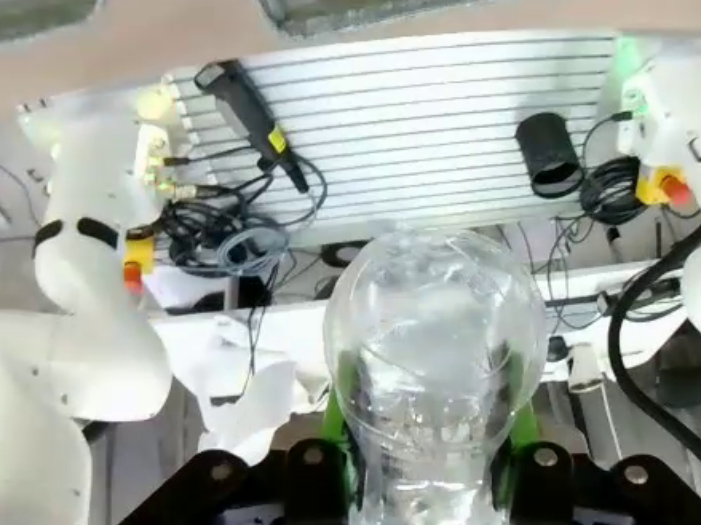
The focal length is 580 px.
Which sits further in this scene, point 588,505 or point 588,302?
point 588,302

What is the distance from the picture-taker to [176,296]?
93.4cm

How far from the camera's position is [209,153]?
2.411 feet

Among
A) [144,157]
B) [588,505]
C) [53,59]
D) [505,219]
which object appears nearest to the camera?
[588,505]

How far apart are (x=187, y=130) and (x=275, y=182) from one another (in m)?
0.153

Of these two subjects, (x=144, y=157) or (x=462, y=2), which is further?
(x=144, y=157)

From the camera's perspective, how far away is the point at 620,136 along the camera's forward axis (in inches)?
29.69

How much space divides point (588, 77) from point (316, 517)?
0.756 m

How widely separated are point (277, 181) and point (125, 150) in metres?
0.226

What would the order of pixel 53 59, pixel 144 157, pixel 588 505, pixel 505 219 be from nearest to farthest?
pixel 588 505
pixel 53 59
pixel 144 157
pixel 505 219

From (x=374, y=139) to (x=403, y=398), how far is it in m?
0.658

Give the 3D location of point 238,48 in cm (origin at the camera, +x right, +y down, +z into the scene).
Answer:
(-9.7, -18.1, 46.6)

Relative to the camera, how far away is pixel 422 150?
78.1cm

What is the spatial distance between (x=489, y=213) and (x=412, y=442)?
845mm

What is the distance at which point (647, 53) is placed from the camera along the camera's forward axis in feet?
2.024

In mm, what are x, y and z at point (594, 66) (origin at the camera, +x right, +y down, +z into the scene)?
(321, -260, 690)

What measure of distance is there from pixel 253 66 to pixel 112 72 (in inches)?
8.01

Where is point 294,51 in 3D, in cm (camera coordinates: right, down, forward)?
(-6.4, -23.3, 61.3)

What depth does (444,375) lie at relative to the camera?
126 mm

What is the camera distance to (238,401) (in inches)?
40.87

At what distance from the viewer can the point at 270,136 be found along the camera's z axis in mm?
705

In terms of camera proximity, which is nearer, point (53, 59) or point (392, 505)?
point (392, 505)

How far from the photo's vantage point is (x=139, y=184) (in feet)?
2.139
